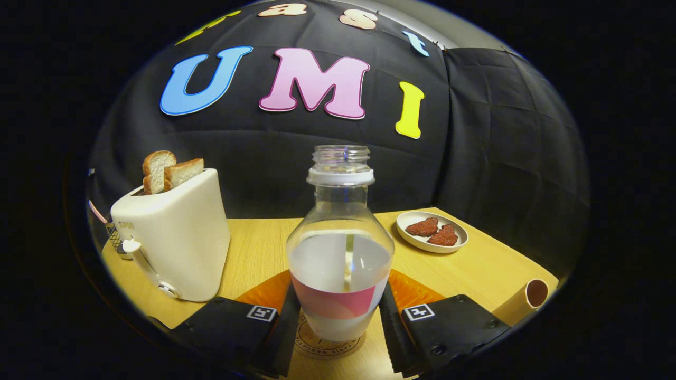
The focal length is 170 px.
1. Does the camera see pixel column 276, row 184 from a shorter distance than the table at pixel column 253, row 253?
No
2. depth check: pixel column 216, row 232 vs pixel column 200, row 253, which is farther
Pixel column 216, row 232
3. How much distance separates the camera from pixel column 435, row 205, in cm?
~89cm
